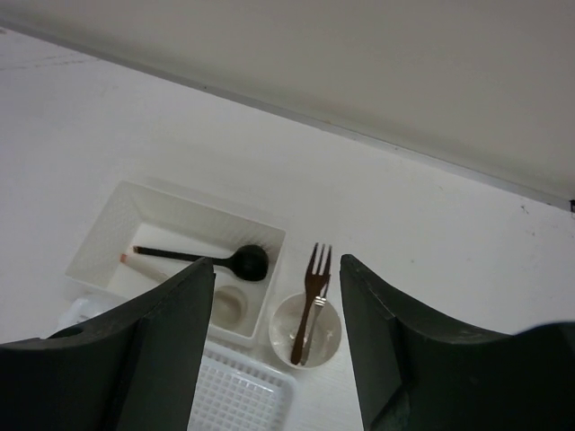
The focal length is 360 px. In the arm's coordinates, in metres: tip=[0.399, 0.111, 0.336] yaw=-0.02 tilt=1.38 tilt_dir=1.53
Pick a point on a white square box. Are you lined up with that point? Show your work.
White square box: at (153, 213)
Spot straight below the gripper: (262, 359)
Offset right in the image ≈ -0.146 m
Offset up in the image ≈ 0.171 m
Image right, in the arm's axes = (cos(yaw), sin(yaw)) = (cos(-0.02), sin(-0.02)) = (1.000, -0.020)
Image up, in the arm's axes = (-sin(yaw), cos(yaw)) = (0.020, 1.000)
Move = offset right × image right + offset up × image up = -0.146 × (1.000, -0.020) + 0.171 × (0.020, 1.000) = (-0.143, 0.174) m
New position = tip + move = (0.399, 0.111) + (-0.143, 0.174) = (0.256, 0.285) m
Distance to move = √((-0.143)² + 0.174²) = 0.225 m
Lined up (within 0.02 m)? 0.225 ≥ 0.02, so no
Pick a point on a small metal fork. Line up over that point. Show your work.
Small metal fork: at (320, 301)
Spot straight below the gripper: (262, 359)
Offset right in the image ≈ 0.057 m
Offset up in the image ≈ 0.048 m
Image right, in the arm's axes = (cos(yaw), sin(yaw)) = (cos(-0.02), sin(-0.02)) = (1.000, -0.020)
Image up, in the arm's axes = (-sin(yaw), cos(yaw)) = (0.020, 1.000)
Move = offset right × image right + offset up × image up = 0.057 × (1.000, -0.020) + 0.048 × (0.020, 1.000) = (0.058, 0.047) m
New position = tip + move = (0.399, 0.111) + (0.058, 0.047) = (0.457, 0.158) m
Distance to move = √(0.058² + 0.047²) = 0.075 m
Lined up before the move (within 0.02 m)? 0.075 ≥ 0.02, so no
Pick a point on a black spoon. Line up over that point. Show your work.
Black spoon: at (248, 262)
Spot straight below the gripper: (262, 359)
Offset right in the image ≈ -0.021 m
Offset up in the image ≈ 0.107 m
Image right, in the arm's axes = (cos(yaw), sin(yaw)) = (cos(-0.02), sin(-0.02)) = (1.000, -0.020)
Image up, in the arm's axes = (-sin(yaw), cos(yaw)) = (0.020, 1.000)
Move = offset right × image right + offset up × image up = -0.021 × (1.000, -0.020) + 0.107 × (0.020, 1.000) = (-0.019, 0.107) m
New position = tip + move = (0.399, 0.111) + (-0.019, 0.107) = (0.380, 0.218) m
Distance to move = √((-0.019)² + 0.107²) = 0.109 m
Lined up before the move (within 0.02 m)? 0.109 ≥ 0.02, so no
